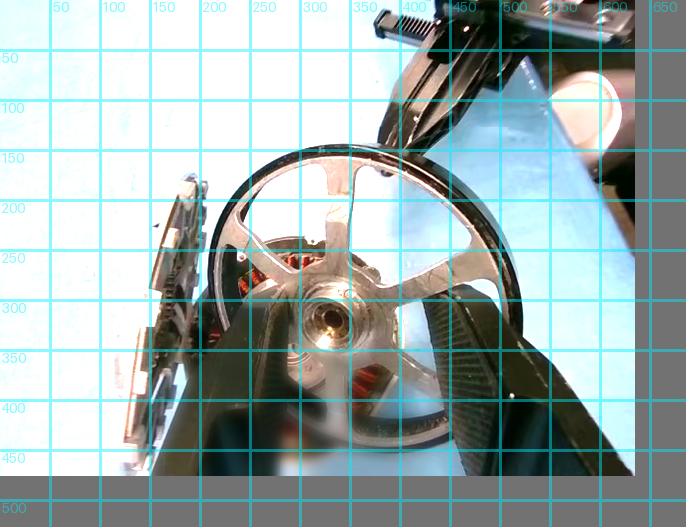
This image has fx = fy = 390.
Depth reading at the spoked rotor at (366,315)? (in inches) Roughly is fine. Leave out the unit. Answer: 4
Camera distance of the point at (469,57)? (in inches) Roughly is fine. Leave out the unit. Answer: 6
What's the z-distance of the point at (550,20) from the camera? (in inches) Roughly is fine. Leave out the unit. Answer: 6
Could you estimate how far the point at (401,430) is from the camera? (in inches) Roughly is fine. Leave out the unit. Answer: 4
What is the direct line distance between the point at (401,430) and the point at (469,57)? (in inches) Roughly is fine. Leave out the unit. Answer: 6
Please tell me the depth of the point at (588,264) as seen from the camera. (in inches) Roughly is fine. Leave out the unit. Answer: 7
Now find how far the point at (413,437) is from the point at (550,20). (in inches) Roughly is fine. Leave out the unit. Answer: 6
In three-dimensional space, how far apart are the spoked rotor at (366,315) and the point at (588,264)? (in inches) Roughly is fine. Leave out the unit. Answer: 6
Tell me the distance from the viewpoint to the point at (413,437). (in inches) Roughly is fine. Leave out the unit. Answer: 4
